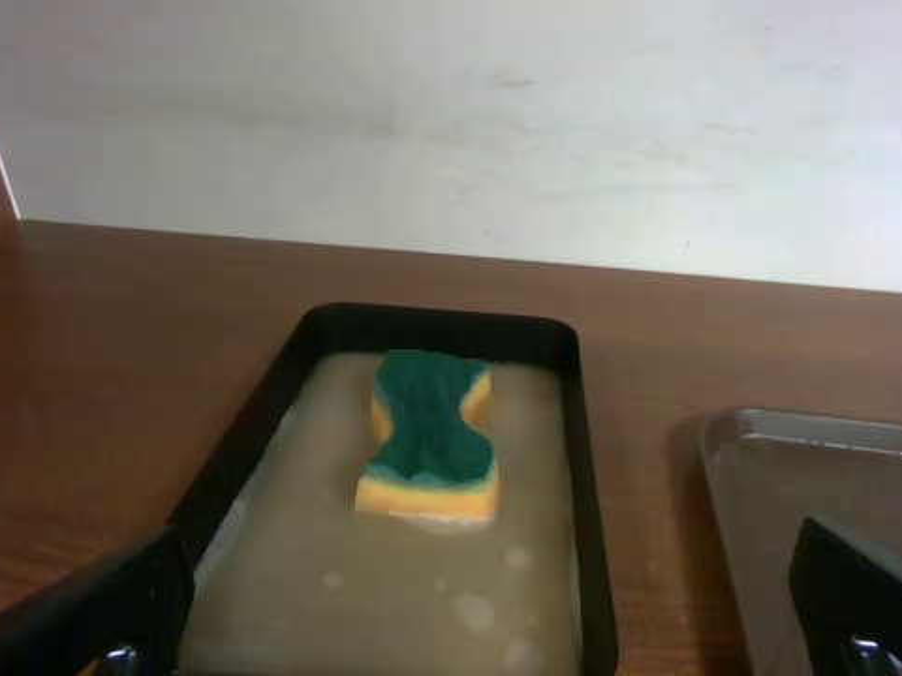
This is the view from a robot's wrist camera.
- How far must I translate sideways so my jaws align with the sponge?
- Left: 3.2 centimetres.
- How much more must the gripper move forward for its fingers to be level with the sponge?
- 17.0 centimetres.
